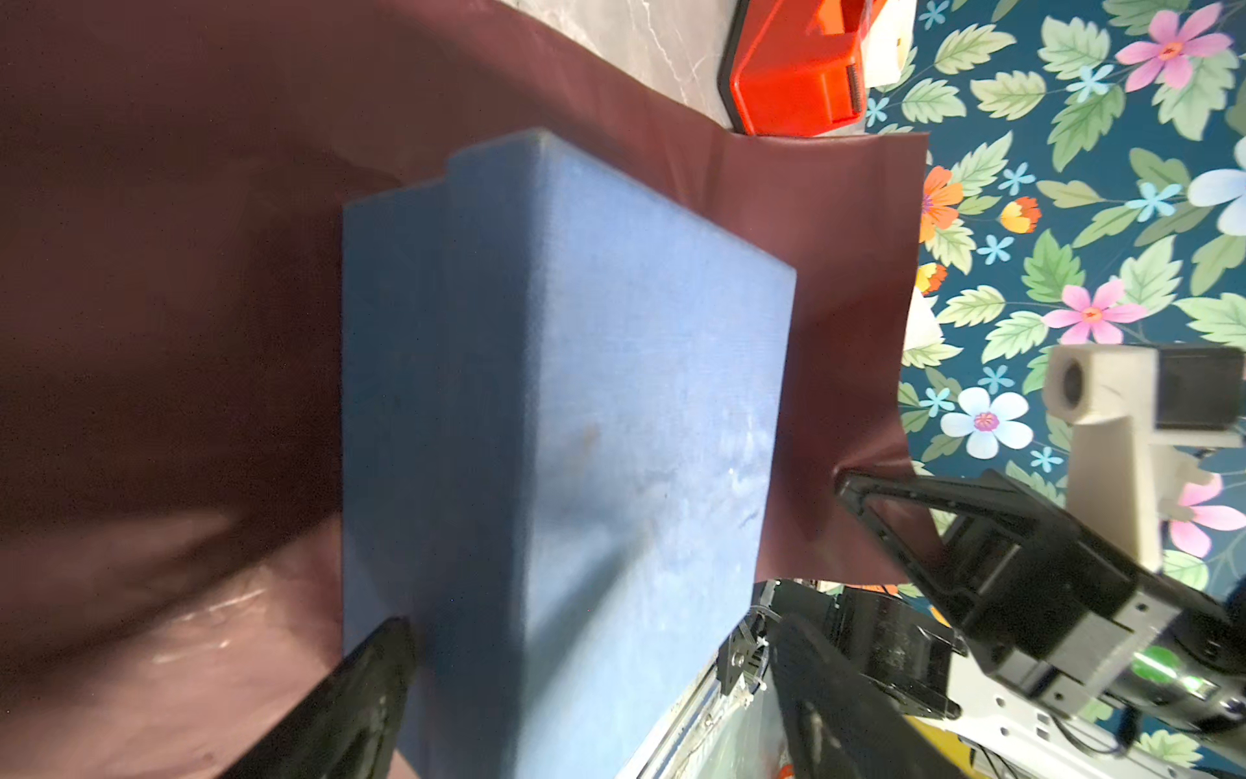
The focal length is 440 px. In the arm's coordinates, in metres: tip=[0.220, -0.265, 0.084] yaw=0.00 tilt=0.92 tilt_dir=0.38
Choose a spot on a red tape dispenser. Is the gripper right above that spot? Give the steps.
Red tape dispenser: pixel (796, 66)
Spot straight below the gripper: (595, 642)
Gap right in the image ≈ 0.193 m
Gap up in the image ≈ 0.185 m
Image right, in the arm's axes = (cos(yaw), sin(yaw)) = (cos(0.00), sin(0.00)) = (1.000, 0.000)
Image up, in the arm's axes = (-sin(yaw), cos(yaw)) = (0.000, 1.000)
Move = gap right × image right + gap up × image up = 0.193 × (1.000, 0.000) + 0.185 × (0.000, 1.000) = (0.193, 0.185) m
Goal = tip + move = (0.220, -0.265) + (0.193, 0.185) = (0.413, -0.080) m
Length of the move = √(0.193² + 0.185²) = 0.267 m
Lined up (within 0.02 m)? 0.267 ≥ 0.02, so no
